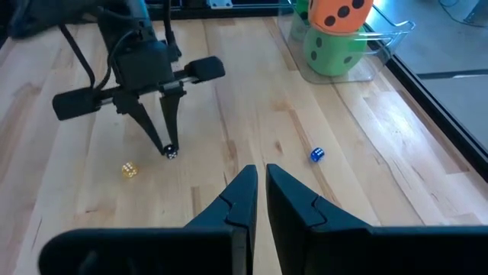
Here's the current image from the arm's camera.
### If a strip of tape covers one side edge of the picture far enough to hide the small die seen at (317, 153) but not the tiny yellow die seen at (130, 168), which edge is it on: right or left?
Right.

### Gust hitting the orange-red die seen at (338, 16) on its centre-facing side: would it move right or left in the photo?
Right.

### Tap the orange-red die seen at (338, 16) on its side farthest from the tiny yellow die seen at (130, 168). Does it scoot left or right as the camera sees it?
Left.

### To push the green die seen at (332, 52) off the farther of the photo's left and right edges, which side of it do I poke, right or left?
Right.

